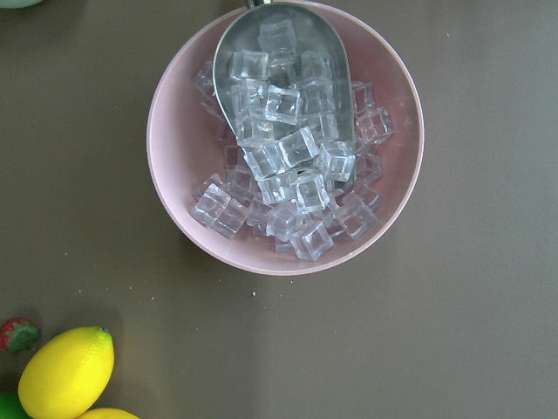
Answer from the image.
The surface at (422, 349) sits 37.3cm from the camera.
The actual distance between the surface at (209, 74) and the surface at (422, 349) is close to 30.7cm.
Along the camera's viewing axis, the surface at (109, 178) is 39.7cm out.
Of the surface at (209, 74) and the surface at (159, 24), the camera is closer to the surface at (209, 74).
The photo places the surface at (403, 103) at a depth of 30.2cm.
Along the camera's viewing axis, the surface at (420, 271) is 37.5cm out.
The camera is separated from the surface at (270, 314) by 38.3cm.
